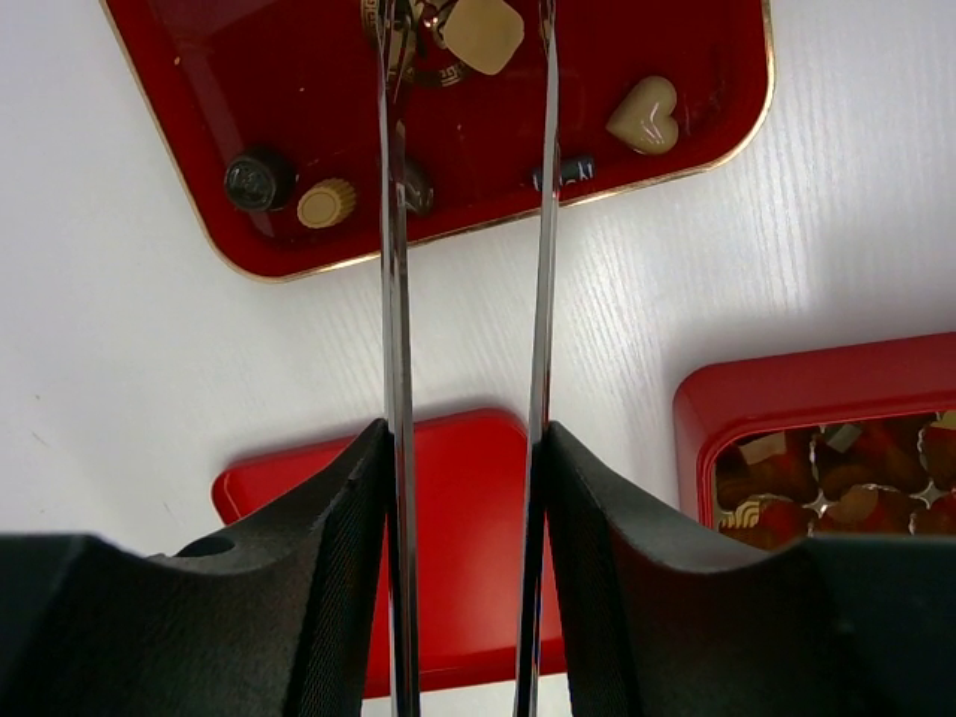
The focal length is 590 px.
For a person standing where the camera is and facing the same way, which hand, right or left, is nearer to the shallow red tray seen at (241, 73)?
left
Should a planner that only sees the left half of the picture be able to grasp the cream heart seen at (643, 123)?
no
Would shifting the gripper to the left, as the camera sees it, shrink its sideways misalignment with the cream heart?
no
